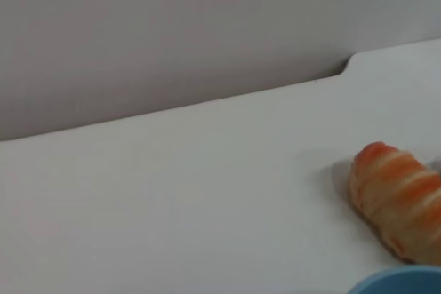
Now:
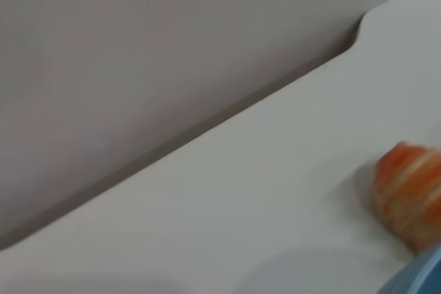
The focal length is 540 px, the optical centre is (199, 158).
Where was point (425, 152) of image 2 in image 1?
[398, 151]
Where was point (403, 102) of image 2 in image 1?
[378, 125]
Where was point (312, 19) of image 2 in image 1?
[312, 38]
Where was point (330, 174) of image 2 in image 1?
[310, 161]
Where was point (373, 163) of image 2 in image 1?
[350, 159]
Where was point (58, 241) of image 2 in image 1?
[54, 148]
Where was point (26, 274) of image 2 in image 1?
[18, 167]
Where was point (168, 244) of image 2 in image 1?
[157, 177]
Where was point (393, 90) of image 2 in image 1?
[371, 114]
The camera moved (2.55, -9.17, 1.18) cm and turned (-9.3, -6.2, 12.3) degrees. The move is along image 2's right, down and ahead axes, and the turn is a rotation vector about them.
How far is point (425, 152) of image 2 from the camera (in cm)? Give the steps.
Same point in image 1: (398, 151)
Lens distortion: small
Without the rotation = (398, 151) rotated by (9.3, 6.2, -12.3) degrees = (456, 8)
Disparity in y = 8 - 152 = -144 px
Pixels from centre = 8 - 158 = -150 px
Depth = (focal length × move down - pixels from centre × move ahead) / disparity = (540 × (-9.17) - (-150) × 1.18) / (-144) = (-4951.8 - (-177)) / (-144) = -4774.8 / (-144) = 33.2 cm
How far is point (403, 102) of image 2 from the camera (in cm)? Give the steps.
Same point in image 1: (378, 125)
Lens distortion: small
Without the rotation = (378, 125) rotated by (9.3, 6.2, -12.3) degrees = (430, -15)
Disparity in y = -15 - 102 = -117 px
Pixels from centre = -15 - 158 = -173 px
Depth = (focal length × move down - pixels from centre × move ahead) / disparity = (540 × (-9.17) - (-173) × 1.18) / (-117) = (-4951.8 - (-204.14)) / (-117) = -4747.66 / (-117) = 40.6 cm
